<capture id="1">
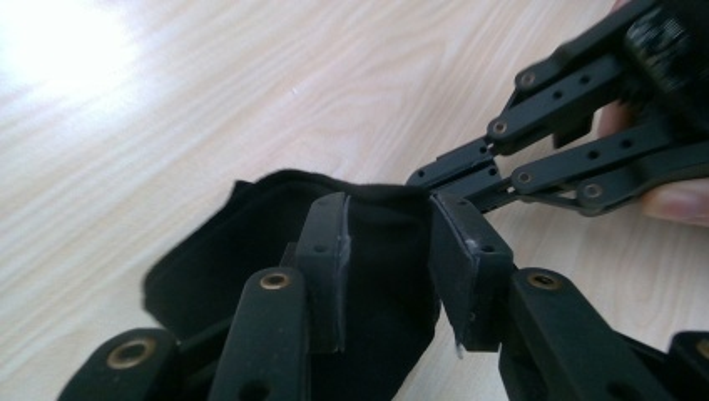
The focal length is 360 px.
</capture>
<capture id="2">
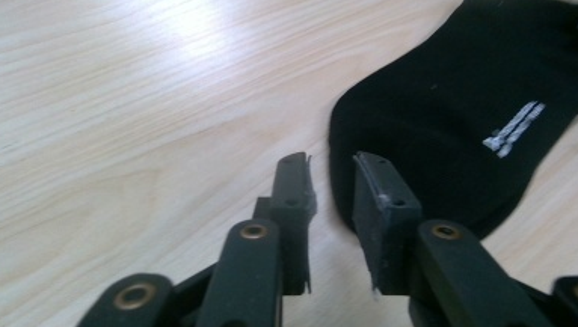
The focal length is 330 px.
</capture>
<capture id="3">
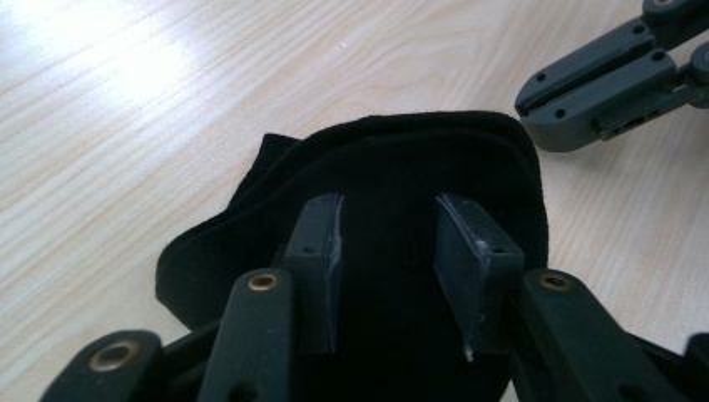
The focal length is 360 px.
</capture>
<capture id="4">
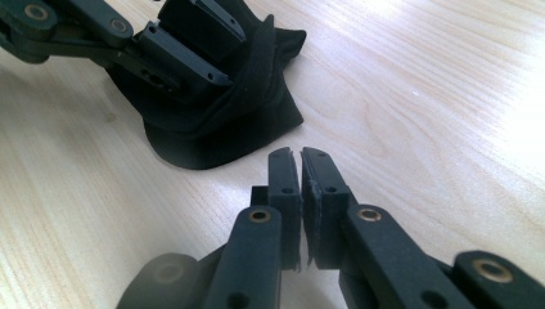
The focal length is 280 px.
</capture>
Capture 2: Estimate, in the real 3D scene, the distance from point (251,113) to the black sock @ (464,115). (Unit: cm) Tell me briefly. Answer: About 10.4 cm.
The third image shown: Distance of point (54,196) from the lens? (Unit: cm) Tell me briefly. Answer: Looks like 12.9 cm.
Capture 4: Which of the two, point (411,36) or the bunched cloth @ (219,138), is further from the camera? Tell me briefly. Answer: Point (411,36), by depth.
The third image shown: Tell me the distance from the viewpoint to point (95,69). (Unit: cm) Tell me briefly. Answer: Estimated at 15.8 cm.
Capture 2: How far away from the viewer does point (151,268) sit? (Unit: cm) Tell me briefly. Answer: It's about 12.2 cm away.
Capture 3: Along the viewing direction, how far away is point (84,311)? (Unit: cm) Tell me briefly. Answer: It's about 11.1 cm away.
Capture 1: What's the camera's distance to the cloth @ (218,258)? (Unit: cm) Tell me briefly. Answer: 13.5 cm or so.
